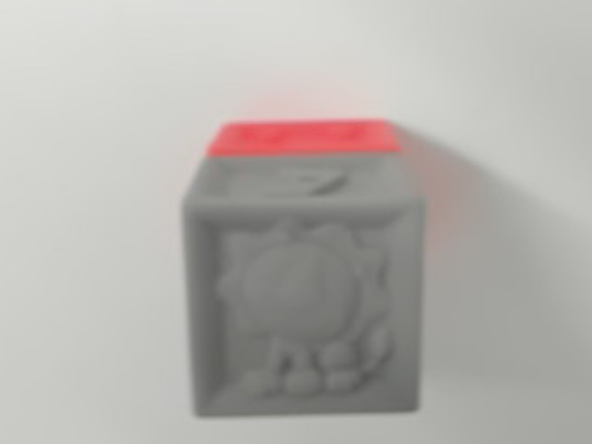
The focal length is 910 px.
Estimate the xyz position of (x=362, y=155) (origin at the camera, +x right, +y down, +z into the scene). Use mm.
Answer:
(18, -18, 247)

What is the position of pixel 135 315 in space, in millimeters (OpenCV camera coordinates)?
(-56, 33, 319)

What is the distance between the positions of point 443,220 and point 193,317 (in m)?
0.125

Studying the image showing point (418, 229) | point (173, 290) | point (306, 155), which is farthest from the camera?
point (173, 290)

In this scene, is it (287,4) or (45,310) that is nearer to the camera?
(287,4)

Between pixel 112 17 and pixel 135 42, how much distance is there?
0.034ft

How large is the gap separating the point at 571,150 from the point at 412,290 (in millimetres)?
121

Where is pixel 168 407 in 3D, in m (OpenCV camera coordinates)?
(-0.046, 0.067, 0.327)

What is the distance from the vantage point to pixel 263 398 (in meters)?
0.214

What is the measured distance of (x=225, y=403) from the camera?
21.4cm

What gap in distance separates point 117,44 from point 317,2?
0.065 m

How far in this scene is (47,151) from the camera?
0.305 meters

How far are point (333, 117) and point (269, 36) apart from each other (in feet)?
0.109

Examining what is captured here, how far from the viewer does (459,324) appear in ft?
1.043

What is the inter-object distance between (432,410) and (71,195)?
148 mm

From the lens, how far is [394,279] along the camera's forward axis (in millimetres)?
208

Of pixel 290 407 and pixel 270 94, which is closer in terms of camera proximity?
pixel 290 407

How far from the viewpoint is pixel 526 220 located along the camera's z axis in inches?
12.15

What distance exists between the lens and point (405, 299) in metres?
0.209

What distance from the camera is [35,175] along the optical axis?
1.008 ft

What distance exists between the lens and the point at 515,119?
0.301m

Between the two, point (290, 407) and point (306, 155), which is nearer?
point (290, 407)

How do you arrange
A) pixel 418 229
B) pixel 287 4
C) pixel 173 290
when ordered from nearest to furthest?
pixel 418 229 < pixel 287 4 < pixel 173 290
